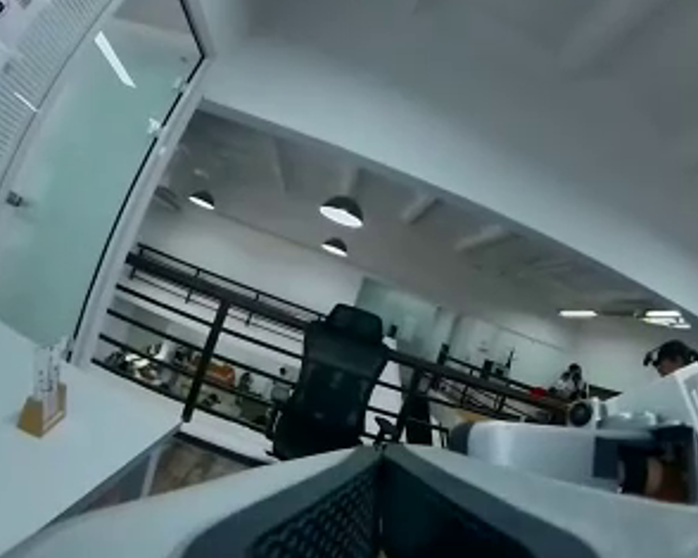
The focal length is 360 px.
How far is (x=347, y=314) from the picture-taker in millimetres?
2144

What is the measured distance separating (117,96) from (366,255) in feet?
12.057

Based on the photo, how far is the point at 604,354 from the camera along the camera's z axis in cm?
519.2

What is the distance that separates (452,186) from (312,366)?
5.052 ft

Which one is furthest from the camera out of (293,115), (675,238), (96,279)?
(675,238)

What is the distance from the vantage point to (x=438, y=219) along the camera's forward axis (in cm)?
504.7

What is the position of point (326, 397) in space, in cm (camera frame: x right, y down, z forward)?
(-13.7, 69.0, 203.5)

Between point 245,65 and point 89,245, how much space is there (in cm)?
161.0

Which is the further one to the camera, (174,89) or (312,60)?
(312,60)

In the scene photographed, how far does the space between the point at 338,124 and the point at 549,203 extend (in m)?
1.712

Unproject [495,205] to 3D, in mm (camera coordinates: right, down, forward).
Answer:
(1054, -537, 2434)

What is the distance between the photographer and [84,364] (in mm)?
1996

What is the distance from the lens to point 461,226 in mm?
5056

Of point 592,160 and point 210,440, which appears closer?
point 210,440

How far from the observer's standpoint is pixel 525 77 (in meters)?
2.569

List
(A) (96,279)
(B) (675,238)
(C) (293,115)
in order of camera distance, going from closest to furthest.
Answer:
(A) (96,279), (C) (293,115), (B) (675,238)

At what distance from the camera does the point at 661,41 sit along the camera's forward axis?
183.2 centimetres

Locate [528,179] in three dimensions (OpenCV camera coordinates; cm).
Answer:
(137.2, -77.3, 249.5)

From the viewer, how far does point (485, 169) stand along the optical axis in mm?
2457

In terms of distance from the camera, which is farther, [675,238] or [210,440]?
[675,238]

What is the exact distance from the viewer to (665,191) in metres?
2.677

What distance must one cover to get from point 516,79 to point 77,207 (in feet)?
10.748

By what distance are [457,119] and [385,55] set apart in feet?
2.436
